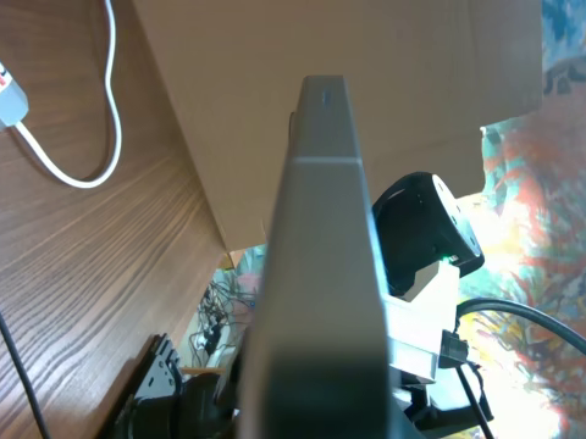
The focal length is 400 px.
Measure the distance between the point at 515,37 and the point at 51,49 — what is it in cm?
81.7

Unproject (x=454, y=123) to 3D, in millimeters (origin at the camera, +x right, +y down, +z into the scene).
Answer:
(357, -212, 846)

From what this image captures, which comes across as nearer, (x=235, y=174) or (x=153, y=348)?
(x=153, y=348)

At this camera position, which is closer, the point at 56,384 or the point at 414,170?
the point at 56,384

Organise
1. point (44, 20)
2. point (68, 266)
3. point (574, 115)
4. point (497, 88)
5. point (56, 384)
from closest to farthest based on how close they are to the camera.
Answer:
point (56, 384), point (68, 266), point (44, 20), point (497, 88), point (574, 115)

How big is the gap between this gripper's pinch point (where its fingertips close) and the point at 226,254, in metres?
0.93

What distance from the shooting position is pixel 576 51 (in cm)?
206.5

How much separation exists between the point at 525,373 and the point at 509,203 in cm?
131.6

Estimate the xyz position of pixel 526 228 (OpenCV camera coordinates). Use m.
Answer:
(1.488, 0.058, 2.396)

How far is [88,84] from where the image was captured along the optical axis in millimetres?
613

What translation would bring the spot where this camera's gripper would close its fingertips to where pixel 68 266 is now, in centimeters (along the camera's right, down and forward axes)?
(-27.9, 2.4, 40.8)

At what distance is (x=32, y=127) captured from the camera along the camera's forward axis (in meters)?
0.49

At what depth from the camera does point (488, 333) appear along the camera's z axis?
104.68 inches

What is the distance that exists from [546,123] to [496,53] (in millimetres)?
1777

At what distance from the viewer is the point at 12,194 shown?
0.45 meters

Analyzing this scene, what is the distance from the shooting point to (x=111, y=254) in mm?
584

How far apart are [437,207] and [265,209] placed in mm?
760

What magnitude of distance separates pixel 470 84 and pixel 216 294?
1.86m

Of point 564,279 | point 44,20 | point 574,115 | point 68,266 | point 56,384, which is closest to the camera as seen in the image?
point 56,384

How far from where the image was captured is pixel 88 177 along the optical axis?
1.868 feet

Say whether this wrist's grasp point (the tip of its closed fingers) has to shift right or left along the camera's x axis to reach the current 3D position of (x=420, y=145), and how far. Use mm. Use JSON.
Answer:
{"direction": "right", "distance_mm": 281}

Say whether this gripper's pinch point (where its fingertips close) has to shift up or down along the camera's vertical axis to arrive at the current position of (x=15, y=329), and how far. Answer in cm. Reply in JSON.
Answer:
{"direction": "down", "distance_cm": 7.7}

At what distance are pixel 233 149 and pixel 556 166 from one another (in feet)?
7.19

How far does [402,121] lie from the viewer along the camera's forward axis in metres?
0.85

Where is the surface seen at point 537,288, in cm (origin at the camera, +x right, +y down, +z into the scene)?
(164.2, 46.3, 251.4)

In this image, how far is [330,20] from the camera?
0.78 m

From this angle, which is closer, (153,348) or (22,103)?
(22,103)
